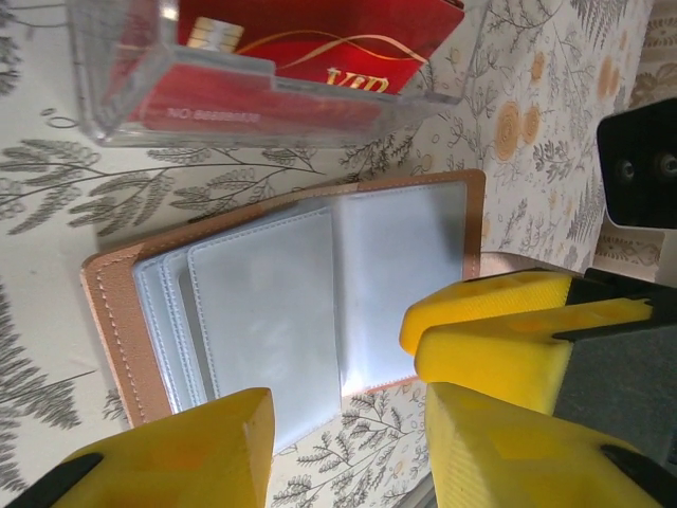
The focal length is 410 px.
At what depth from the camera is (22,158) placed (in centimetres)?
9.5

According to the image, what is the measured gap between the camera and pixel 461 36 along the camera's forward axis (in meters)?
0.210

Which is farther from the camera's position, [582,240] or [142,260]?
[582,240]

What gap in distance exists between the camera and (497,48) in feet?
0.789

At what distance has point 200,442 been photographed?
7.0cm

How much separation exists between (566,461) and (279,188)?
4.71 inches

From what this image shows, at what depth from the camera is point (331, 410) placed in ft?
0.601

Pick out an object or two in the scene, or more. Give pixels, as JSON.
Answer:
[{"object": "clear tray", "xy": [101, 79]}]

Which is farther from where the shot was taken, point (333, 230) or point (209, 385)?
point (333, 230)

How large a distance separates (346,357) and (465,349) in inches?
3.04

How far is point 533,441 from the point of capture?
0.070 meters

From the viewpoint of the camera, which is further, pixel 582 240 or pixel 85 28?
pixel 582 240

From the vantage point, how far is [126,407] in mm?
124

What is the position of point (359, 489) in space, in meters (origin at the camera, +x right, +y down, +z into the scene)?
(0.010, 0.142, 0.247)

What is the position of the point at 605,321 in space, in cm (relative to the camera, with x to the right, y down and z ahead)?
(6.9, 1.7, 10.6)

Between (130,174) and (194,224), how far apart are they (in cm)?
2.3

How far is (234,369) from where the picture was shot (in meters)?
0.141

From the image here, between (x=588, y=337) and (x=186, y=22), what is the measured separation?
11.5 centimetres
